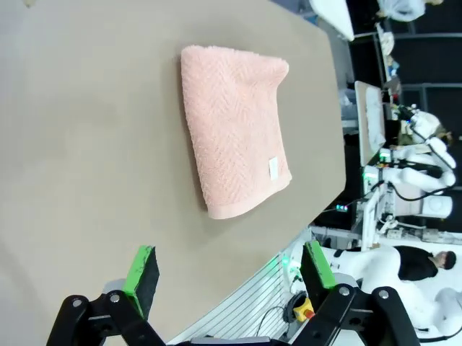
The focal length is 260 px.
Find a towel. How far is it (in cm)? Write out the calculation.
Pixel: (234, 138)
Endpoints: (233, 50), (239, 215)
Span in pixels = sqrt((239 - 233)^2 + (215 - 50)^2) = 165 px
Actual span: about 24.3 cm
Depth = focal length * actual span / span in pixels = 260 * 24.3 / 165 = 38.3 cm
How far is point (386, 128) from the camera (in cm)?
262.9
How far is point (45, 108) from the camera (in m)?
0.22
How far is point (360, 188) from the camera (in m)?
1.80
